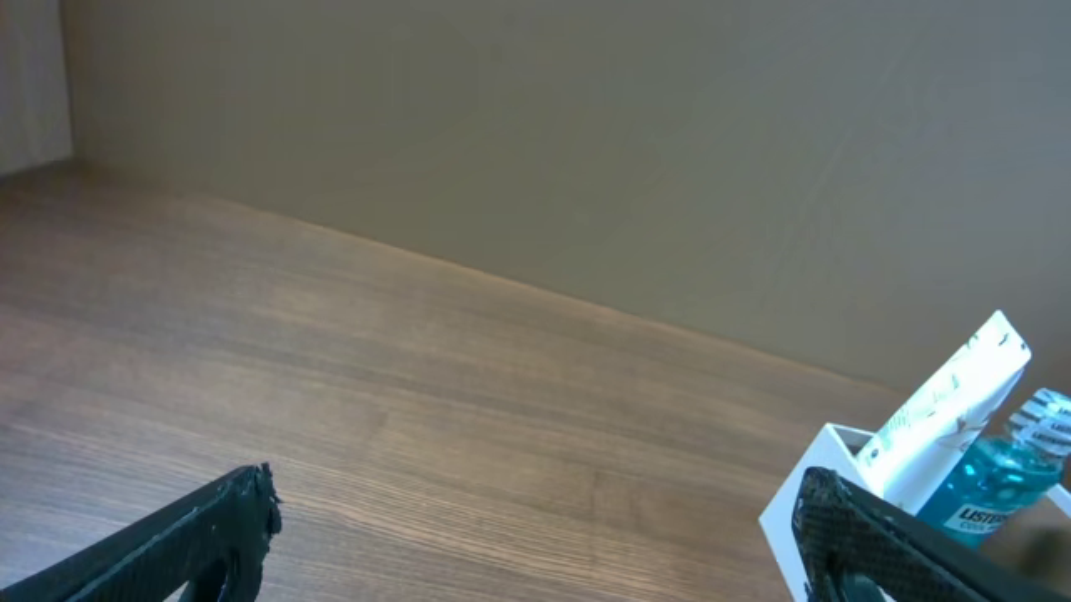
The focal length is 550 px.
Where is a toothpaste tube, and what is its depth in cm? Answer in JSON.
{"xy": [909, 457], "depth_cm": 32.0}
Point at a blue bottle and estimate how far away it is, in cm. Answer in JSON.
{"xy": [1009, 469], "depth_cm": 33.4}
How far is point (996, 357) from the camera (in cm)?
30.2
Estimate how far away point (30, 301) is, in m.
0.412
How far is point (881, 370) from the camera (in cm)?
69.5
